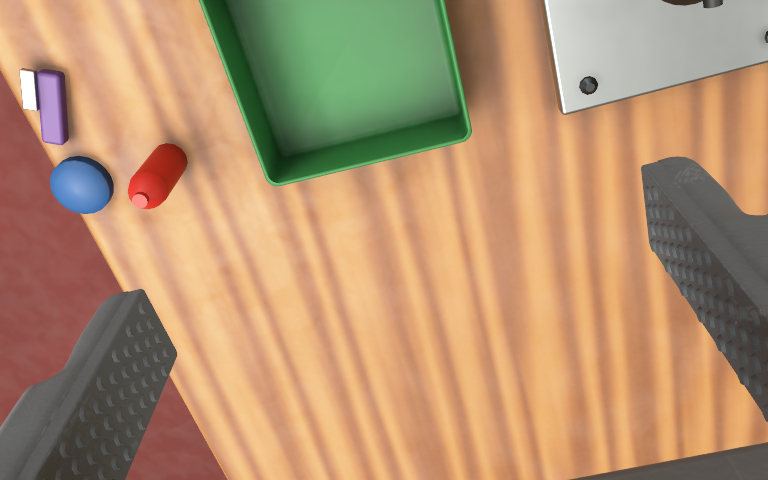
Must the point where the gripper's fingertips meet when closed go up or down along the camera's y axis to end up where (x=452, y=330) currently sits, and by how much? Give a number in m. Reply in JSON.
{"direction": "down", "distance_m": 0.070}

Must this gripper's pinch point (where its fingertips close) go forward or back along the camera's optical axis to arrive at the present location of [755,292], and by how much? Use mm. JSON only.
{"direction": "back", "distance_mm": 55}

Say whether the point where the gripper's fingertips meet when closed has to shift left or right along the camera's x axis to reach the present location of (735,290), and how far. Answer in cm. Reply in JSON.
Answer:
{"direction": "right", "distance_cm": 5.1}

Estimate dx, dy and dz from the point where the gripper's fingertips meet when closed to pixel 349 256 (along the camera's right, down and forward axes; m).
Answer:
(-0.029, 0.007, 0.393)

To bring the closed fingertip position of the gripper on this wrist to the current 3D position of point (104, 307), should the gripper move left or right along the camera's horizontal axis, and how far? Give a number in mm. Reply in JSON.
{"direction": "left", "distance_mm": 63}

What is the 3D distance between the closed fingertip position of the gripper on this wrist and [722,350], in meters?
0.068

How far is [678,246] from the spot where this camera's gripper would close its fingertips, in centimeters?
5.9

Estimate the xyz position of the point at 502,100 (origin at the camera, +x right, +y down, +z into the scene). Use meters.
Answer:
(0.083, -0.098, 0.485)

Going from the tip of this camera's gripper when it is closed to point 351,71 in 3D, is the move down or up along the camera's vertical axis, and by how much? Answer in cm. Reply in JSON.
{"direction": "up", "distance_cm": 12.1}

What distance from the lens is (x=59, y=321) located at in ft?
5.056

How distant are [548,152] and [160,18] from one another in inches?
11.19

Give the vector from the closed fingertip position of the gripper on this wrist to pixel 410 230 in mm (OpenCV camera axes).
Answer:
(19, -13, 382)

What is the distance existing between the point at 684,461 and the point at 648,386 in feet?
1.945

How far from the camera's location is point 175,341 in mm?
590

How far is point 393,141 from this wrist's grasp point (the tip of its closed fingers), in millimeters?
328

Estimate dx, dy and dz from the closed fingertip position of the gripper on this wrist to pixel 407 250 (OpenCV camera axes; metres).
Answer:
(0.017, 0.002, 0.390)

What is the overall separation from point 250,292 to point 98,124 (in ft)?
0.565

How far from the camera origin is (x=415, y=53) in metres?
0.467

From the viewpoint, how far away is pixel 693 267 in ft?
0.402

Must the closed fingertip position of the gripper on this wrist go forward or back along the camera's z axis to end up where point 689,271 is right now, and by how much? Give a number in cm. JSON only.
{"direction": "back", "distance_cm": 3.1}
